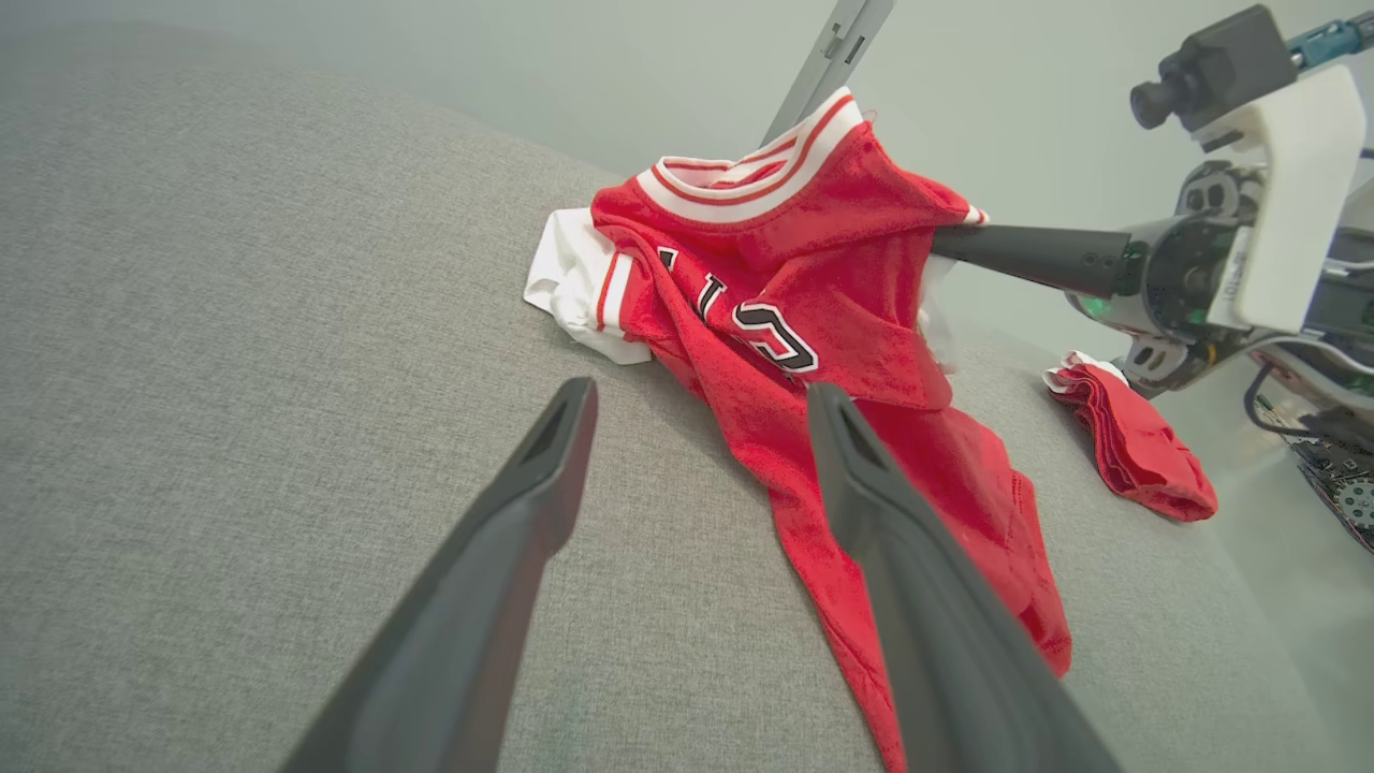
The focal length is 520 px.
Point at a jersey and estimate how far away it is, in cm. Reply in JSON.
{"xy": [736, 266], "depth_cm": 26.2}
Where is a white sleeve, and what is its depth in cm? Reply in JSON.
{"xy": [574, 253], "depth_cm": 29.2}
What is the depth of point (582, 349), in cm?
27.7
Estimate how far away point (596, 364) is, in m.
0.27
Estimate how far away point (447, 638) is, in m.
0.06
